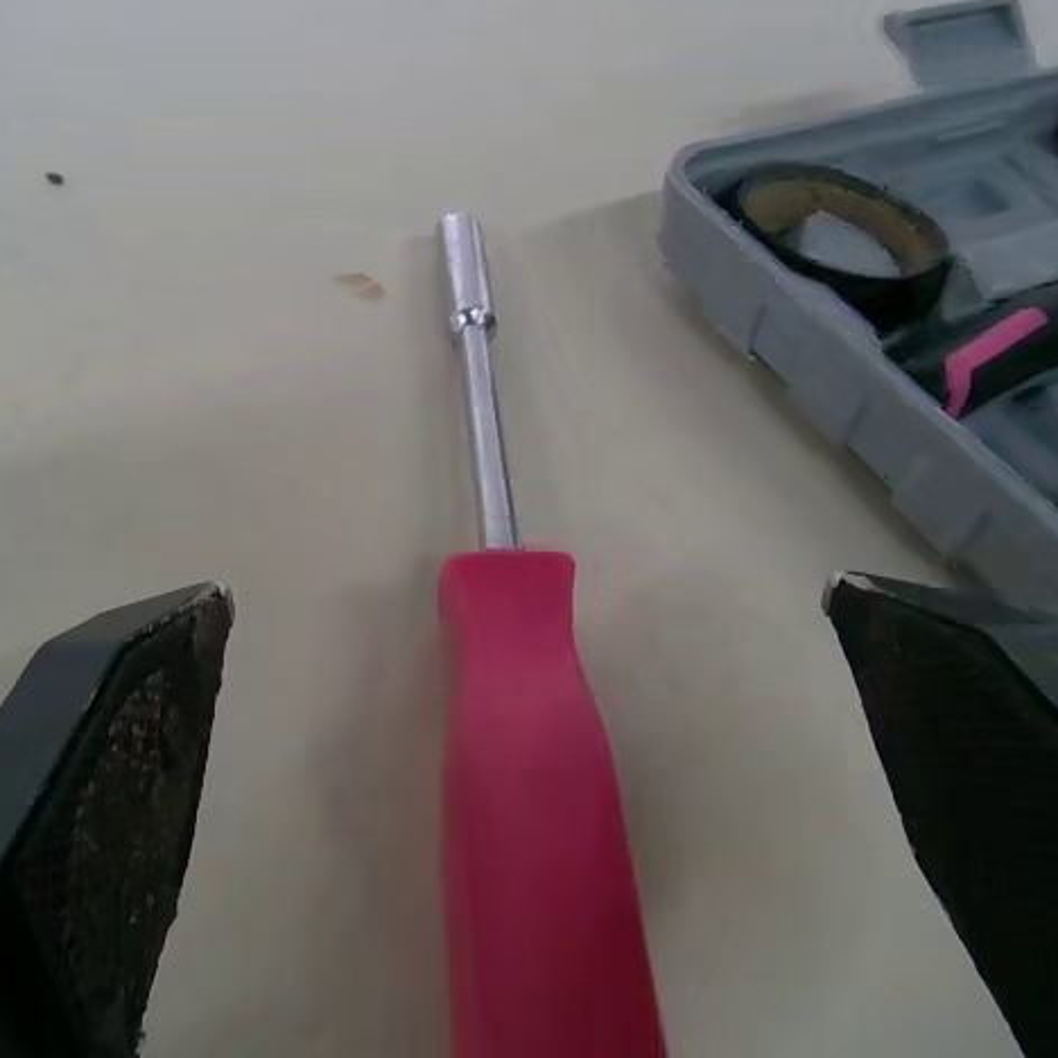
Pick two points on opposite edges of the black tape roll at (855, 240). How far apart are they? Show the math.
True size ≈ 4.2 cm
Endpoints: (756, 171), (936, 296)
Apparent size = sqrt((936 - 756)^2 + (296 - 171)^2) = 219 px
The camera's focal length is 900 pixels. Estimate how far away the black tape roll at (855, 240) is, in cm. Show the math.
Distance from the camera = focal length * true size / apparent size = 900 * 4.2 / 219 = 17.3 cm
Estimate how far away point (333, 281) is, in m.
0.175
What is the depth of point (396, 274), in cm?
17.7
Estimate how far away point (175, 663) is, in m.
0.085
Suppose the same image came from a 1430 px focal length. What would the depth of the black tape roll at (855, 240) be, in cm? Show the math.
Distance from the camera = focal length * true size / apparent size = 1430 * 4.2 / 219 = 27.4 cm
